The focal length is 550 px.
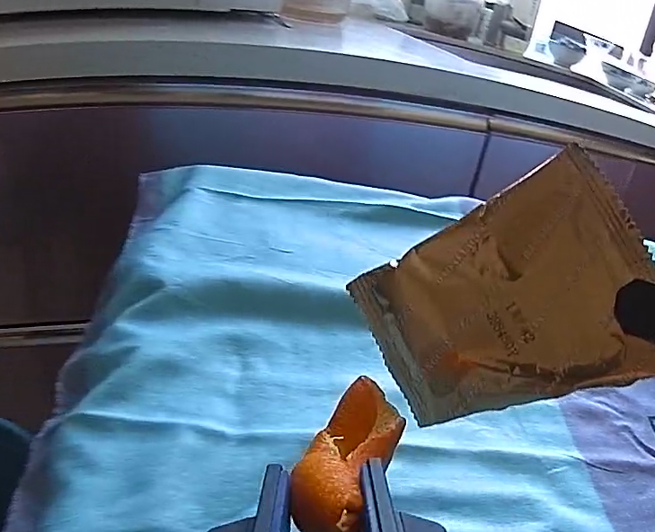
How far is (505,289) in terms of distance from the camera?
18.7 centimetres

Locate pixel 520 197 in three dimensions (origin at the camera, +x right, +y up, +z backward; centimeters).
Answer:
(6.9, 2.6, -18.9)

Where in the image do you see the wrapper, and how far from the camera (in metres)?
[504,314], 0.185 metres

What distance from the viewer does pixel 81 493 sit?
18.0cm

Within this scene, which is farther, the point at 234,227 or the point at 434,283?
the point at 234,227

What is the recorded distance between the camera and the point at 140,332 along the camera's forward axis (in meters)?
0.260

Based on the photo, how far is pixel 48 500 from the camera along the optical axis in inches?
7.13

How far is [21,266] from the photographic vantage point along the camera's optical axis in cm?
60.6

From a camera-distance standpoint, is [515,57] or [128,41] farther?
[515,57]

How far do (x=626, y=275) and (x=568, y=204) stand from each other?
32 mm

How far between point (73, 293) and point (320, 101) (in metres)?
0.385

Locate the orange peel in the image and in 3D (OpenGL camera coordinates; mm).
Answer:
[347,476], at (5, -49, -123)

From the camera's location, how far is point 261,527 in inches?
3.65

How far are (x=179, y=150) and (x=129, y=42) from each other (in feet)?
0.455

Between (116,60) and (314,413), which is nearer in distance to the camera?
(314,413)

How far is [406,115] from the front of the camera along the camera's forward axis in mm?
672

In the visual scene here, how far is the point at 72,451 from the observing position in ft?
0.647

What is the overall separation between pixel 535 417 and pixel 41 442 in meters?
0.243

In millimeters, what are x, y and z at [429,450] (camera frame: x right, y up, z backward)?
(46, -81, -233)
